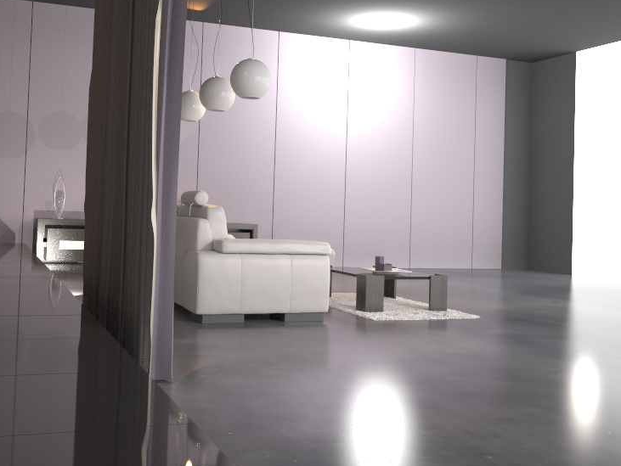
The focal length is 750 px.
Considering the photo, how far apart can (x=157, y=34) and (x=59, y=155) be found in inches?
244

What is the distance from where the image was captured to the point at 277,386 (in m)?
3.21

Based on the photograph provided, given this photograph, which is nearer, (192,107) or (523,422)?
(523,422)

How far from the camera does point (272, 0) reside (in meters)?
7.98

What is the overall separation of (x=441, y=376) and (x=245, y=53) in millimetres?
6514

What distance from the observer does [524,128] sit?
11022mm

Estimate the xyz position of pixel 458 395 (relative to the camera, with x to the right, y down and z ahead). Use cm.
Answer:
(61, 67, 322)

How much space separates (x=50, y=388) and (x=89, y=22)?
747 cm

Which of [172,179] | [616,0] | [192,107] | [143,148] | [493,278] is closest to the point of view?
[143,148]

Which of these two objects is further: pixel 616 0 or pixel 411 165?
pixel 411 165

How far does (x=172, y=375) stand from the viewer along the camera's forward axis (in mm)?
3320

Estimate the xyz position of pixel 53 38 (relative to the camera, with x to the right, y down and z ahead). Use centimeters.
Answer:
(-292, -221, 828)

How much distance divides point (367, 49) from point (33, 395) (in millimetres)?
8770

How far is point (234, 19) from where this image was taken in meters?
8.81

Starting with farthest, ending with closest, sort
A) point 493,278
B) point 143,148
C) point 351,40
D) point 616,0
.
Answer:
point 351,40 > point 493,278 > point 616,0 > point 143,148

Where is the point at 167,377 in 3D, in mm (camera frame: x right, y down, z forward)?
(-598, 603, 3165)

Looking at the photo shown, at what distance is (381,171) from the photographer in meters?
10.1

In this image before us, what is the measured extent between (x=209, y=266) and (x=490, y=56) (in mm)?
7213

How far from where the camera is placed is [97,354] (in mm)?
2211

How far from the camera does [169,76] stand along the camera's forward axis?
3.10m

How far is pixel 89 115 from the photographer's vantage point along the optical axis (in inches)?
171

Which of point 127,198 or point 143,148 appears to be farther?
point 127,198

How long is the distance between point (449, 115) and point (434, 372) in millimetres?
7316
